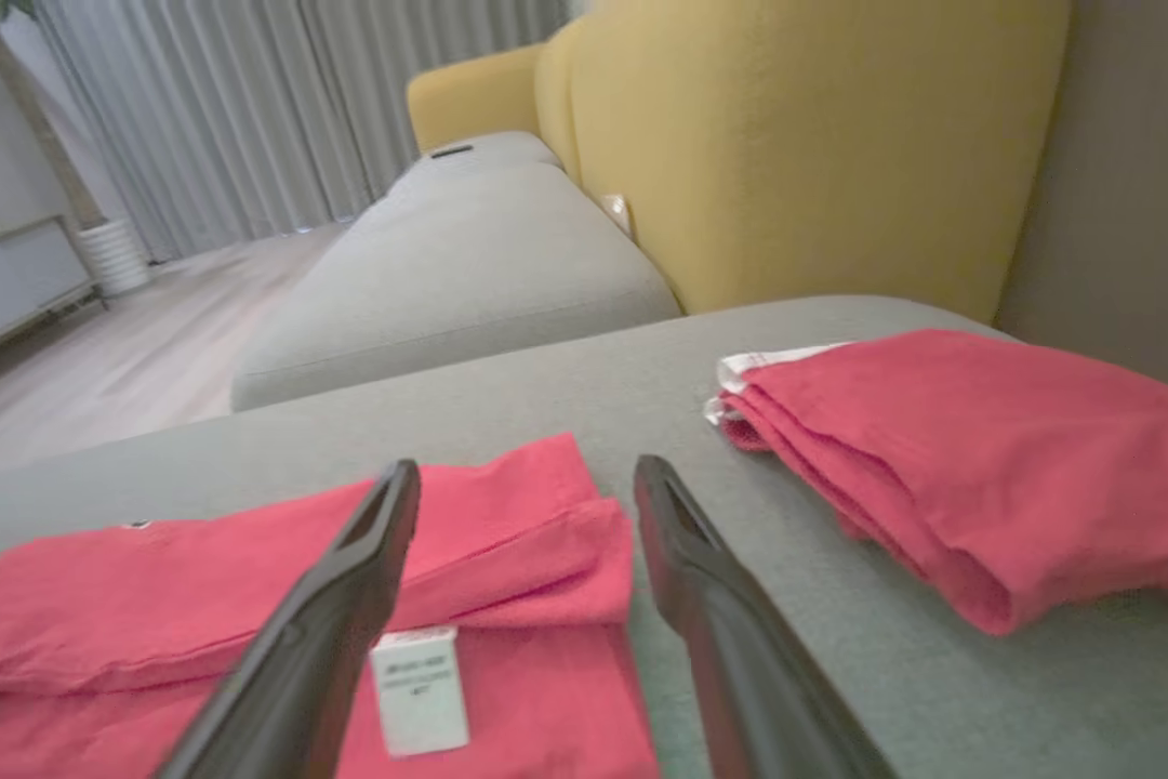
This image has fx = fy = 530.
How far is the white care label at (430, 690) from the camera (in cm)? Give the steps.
Physical span ≈ 2.6 cm
Edge pixels: (377, 697), (461, 686)
Span in the image = √((461 − 377)² + (697 − 686)²) = 85 px
Distance = focal length × physical span ÷ span in the image = 530 × 2.6 ÷ 85 = 16.2 cm
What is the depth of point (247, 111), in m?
3.23
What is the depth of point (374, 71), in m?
3.17
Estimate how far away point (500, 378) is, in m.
0.38
